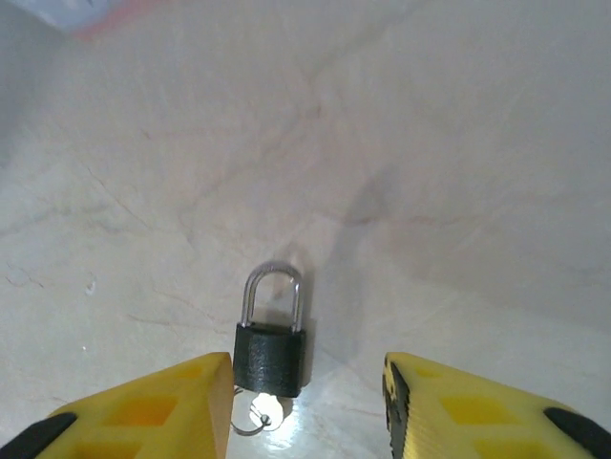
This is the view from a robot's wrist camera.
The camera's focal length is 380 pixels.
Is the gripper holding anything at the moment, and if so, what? Nothing, it's empty
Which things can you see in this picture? A black padlock, a shiny round piece with a ring beside it, two yellow gripper fingers and a blurry pale object in the corner, all over a marbled surface.
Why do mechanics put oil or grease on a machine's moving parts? It reduces friction, so the parts move smoothly and wear out more slowly.
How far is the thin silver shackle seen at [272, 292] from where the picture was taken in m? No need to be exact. 0.18 m
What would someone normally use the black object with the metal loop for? Locking things shut
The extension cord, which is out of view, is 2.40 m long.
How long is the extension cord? The extension cord is 2.40 m long.
